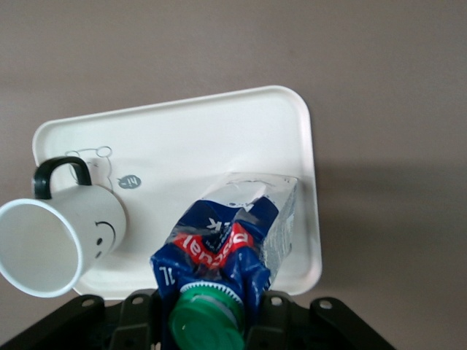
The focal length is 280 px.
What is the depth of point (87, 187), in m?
0.305
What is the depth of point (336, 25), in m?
0.259
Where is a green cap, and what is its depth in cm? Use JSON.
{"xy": [208, 321], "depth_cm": 10.5}
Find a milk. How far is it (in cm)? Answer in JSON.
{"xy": [225, 240], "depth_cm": 13.2}
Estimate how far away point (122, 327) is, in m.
0.096
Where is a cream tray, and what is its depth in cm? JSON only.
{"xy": [218, 130], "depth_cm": 29.2}
